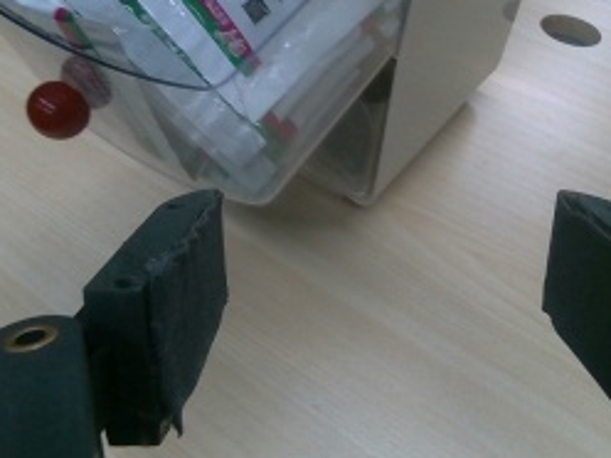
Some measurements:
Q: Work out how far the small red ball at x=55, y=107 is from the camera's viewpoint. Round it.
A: Roughly 15 cm
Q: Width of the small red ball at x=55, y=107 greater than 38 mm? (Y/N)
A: N
